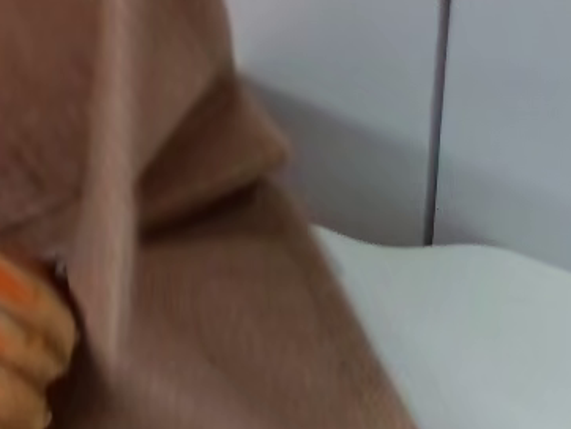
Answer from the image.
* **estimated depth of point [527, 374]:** 34 centimeters.
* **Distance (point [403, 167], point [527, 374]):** 10 centimeters.
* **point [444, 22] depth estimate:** 33 centimeters.
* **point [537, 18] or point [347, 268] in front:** Point [537, 18].
